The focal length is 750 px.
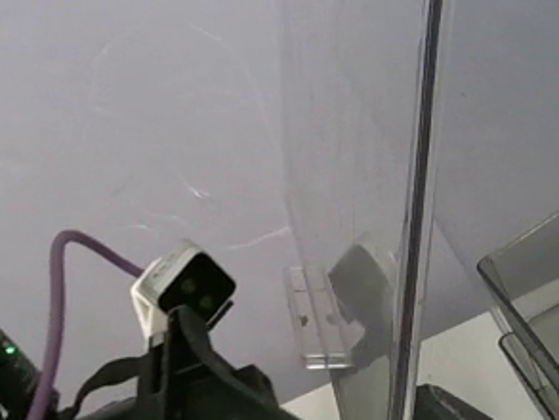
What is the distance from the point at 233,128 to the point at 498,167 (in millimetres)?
210

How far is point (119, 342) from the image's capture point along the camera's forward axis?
691mm

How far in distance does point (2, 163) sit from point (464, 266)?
0.396 meters

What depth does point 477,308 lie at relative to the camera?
0.661 metres

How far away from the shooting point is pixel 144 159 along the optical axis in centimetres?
61.1

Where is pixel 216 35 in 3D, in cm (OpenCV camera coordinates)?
(-4.7, -12.6, 56.9)

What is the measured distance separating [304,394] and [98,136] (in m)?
0.308

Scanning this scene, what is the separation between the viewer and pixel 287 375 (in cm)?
70.1

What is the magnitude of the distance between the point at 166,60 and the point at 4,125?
0.470 feet

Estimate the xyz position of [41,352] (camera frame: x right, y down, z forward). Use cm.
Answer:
(-22.9, 13.5, 69.4)

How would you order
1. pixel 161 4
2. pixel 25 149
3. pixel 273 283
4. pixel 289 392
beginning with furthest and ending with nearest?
pixel 289 392, pixel 273 283, pixel 25 149, pixel 161 4

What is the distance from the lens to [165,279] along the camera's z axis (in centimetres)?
40.0

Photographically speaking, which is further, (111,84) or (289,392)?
(289,392)

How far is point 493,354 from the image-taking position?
1.919 ft

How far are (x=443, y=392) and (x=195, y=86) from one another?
475mm

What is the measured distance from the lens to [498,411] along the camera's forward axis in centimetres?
53.2

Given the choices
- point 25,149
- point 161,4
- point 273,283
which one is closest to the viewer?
point 161,4

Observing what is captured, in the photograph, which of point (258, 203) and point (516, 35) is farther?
point (258, 203)

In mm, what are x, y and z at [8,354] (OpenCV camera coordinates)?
(-138, 73, 366)

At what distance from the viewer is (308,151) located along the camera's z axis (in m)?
0.606

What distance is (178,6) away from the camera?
1.836ft

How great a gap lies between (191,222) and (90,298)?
0.409ft
